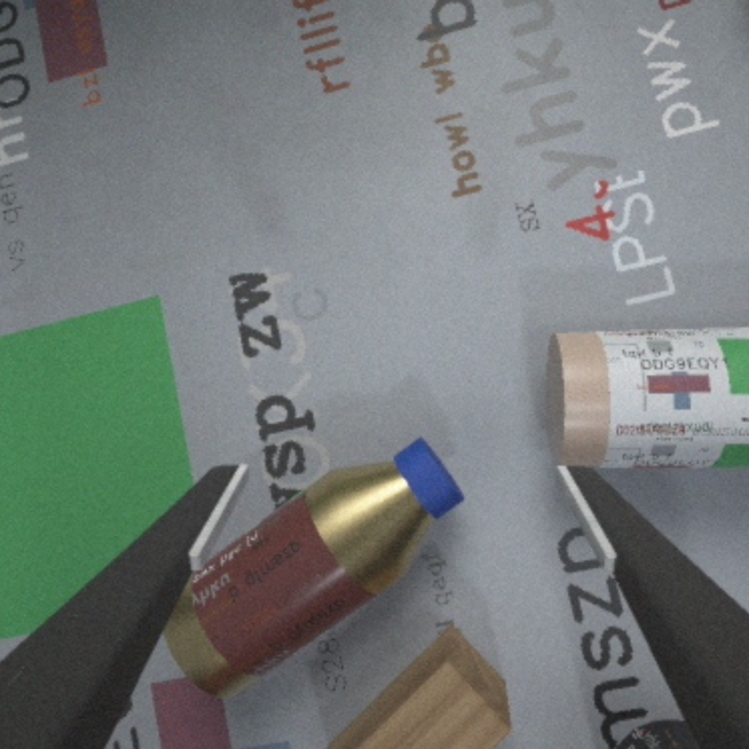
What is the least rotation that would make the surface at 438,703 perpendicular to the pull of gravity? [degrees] 0 degrees
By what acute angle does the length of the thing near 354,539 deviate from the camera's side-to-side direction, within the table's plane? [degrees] 36 degrees
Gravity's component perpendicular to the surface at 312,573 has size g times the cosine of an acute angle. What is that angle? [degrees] 6 degrees
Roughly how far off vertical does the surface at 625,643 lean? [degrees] 90 degrees
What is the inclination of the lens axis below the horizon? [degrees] 79 degrees
